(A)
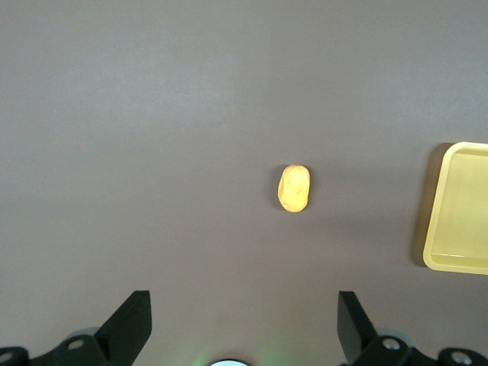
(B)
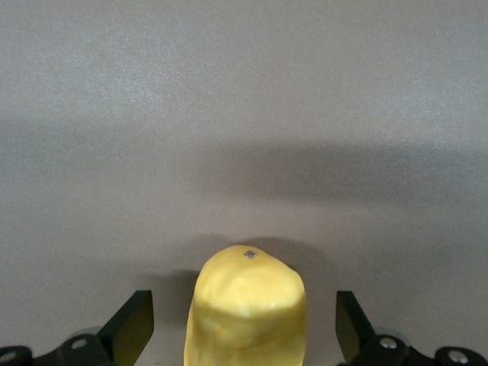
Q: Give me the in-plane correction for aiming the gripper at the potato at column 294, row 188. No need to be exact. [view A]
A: right: 6 cm / up: 3 cm
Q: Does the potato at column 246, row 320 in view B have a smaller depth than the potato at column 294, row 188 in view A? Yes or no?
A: yes
